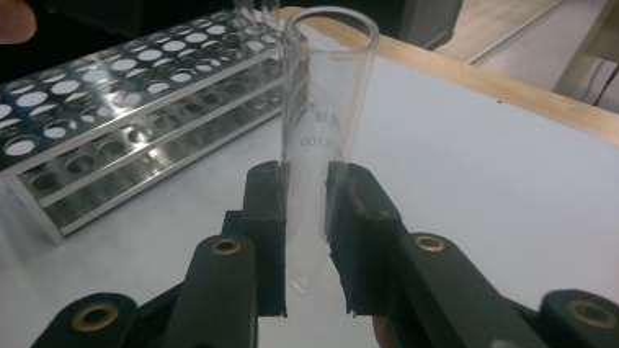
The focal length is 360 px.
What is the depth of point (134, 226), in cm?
26.2
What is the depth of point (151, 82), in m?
0.262
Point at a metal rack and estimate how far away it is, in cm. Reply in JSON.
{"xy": [92, 126], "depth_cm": 22.6}
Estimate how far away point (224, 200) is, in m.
0.279
